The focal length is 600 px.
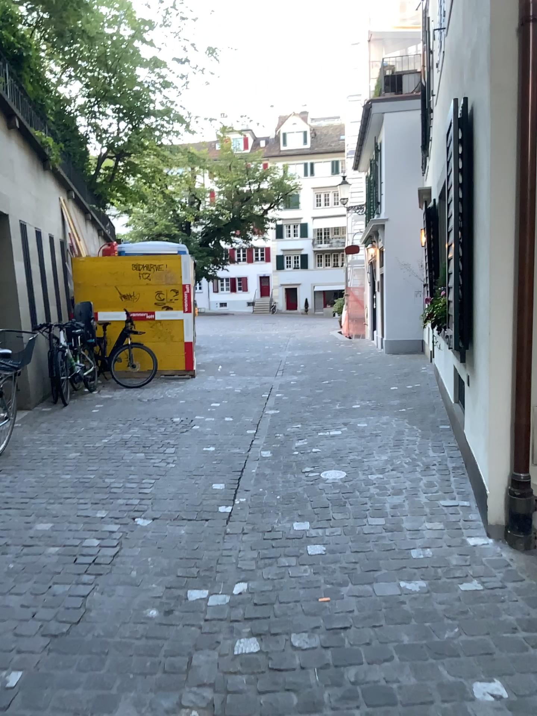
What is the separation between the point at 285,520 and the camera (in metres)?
3.48

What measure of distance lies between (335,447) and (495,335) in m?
2.36

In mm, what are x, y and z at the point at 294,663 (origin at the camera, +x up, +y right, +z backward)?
(-1104, 93, -2104)

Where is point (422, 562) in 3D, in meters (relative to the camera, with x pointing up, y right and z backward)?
(-1.00, 0.73, -2.81)

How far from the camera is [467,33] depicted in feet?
11.9

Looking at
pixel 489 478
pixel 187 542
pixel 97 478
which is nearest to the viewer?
pixel 489 478

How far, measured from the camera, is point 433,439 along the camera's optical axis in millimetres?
4992

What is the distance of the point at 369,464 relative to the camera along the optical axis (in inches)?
175

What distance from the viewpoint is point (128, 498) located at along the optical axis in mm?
3932

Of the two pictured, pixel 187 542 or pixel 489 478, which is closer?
pixel 489 478

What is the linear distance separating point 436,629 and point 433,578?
1.30 feet

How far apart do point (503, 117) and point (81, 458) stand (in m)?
3.88

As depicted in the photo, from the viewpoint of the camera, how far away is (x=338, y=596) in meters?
2.56

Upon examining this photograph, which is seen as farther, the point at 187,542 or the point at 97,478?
the point at 97,478

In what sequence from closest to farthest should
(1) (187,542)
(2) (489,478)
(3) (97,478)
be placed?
(2) (489,478), (1) (187,542), (3) (97,478)

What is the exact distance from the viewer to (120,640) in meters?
2.28

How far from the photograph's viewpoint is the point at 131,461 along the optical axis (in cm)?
480

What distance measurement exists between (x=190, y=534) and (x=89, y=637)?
1.07 metres

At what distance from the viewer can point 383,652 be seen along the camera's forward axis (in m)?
2.14

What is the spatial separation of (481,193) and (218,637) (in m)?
2.37

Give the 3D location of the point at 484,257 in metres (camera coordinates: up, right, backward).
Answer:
(0.46, 1.08, -2.96)

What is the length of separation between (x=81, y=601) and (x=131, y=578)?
0.91 ft
